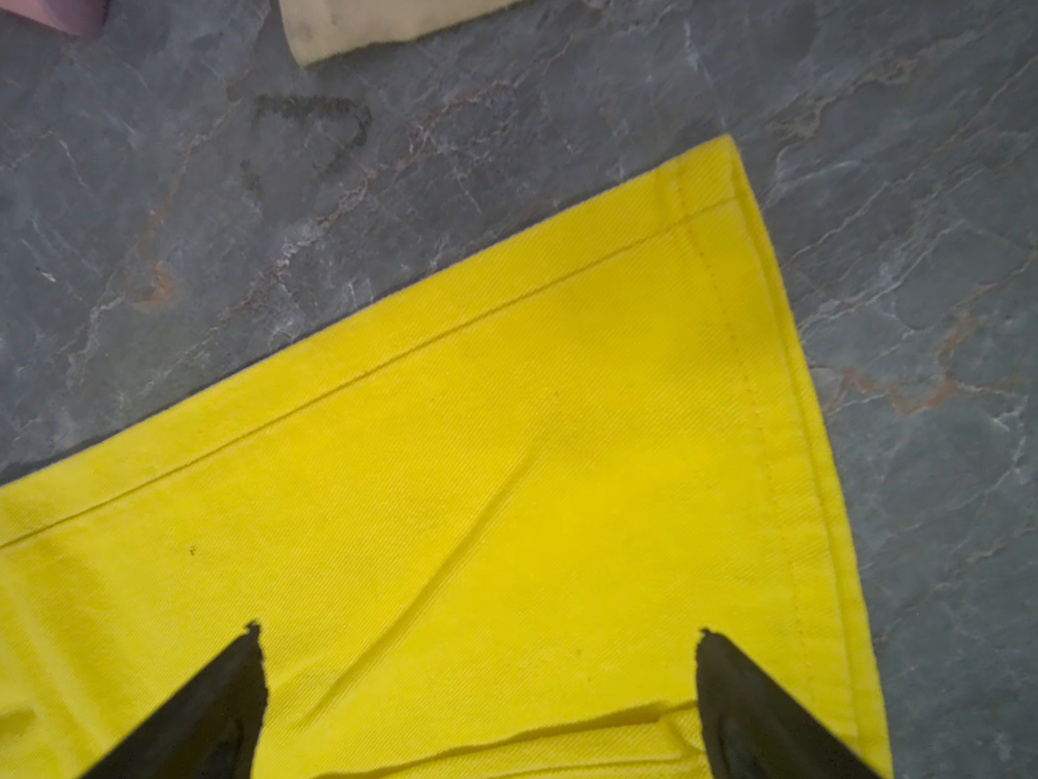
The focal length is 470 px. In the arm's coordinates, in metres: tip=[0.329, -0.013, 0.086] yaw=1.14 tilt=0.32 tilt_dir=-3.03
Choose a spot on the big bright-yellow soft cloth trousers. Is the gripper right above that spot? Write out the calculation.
Big bright-yellow soft cloth trousers: pixel (521, 478)
Going straight down, the gripper lands at: (510, 510)
Error right in the image ≈ 0.004 m
Error up in the image ≈ 0.012 m
Image right, in the arm's axes = (cos(yaw), sin(yaw)) = (cos(1.14), sin(1.14)) = (0.418, 0.909)
Image up, in the arm's axes = (-sin(yaw), cos(yaw)) = (-0.909, 0.418)
Move = error right × image right + error up × image up = 0.004 × (0.418, 0.909) + 0.012 × (-0.909, 0.418) = (-0.009, 0.009) m
Goal = tip + move = (0.329, -0.013) + (-0.009, 0.009) = (0.320, -0.004) m
Distance to move = √((-0.009)² + 0.009²) = 0.013 m
Lined up (within 0.02 m)? 0.013 < 0.02, so yes
